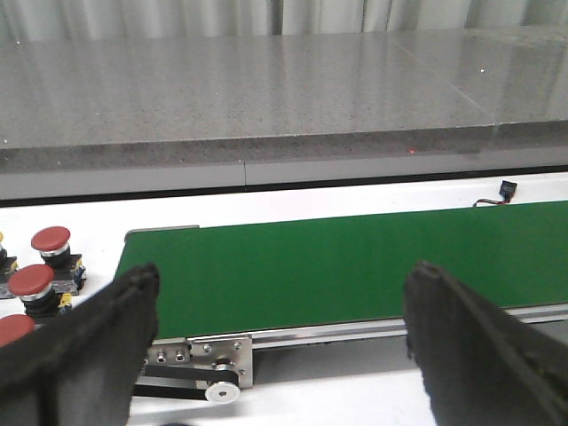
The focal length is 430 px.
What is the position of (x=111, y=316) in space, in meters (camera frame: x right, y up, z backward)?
(-0.034, -0.024, -0.086)

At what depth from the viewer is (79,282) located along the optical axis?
49.2cm

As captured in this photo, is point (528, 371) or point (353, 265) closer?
point (528, 371)

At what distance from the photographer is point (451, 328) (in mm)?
92

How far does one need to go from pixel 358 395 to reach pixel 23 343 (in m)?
0.369

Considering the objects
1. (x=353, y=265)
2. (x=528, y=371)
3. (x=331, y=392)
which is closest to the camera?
(x=528, y=371)

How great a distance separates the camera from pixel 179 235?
46.8cm

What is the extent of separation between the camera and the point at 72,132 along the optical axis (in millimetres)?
629

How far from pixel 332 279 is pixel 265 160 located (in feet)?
0.898

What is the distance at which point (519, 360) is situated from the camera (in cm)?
7.2

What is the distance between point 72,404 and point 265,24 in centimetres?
121.2

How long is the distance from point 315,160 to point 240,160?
4.40 inches

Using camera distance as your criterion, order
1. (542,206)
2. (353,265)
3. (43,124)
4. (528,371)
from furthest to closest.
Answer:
(43,124), (542,206), (353,265), (528,371)

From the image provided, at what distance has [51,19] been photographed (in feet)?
3.596

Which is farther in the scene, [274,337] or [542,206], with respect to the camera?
[542,206]

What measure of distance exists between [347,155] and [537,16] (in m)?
0.971

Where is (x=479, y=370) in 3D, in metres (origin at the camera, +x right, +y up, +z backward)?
(0.036, -0.033, -0.082)

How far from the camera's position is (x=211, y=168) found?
0.646 metres

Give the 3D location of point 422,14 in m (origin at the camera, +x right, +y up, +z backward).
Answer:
(0.387, 0.503, -1.236)

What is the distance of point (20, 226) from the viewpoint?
1.964ft

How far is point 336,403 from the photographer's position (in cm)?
38.1

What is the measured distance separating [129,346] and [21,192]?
2.117 ft

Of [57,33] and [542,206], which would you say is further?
[57,33]
